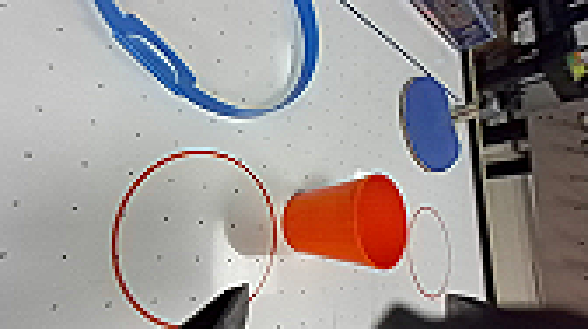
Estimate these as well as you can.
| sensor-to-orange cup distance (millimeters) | 215 |
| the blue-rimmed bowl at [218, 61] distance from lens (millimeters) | 257 |
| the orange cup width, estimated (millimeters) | 54 |
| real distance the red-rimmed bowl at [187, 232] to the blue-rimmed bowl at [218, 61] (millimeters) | 137 |
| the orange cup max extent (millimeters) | 96 |
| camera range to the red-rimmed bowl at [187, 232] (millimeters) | 217 |
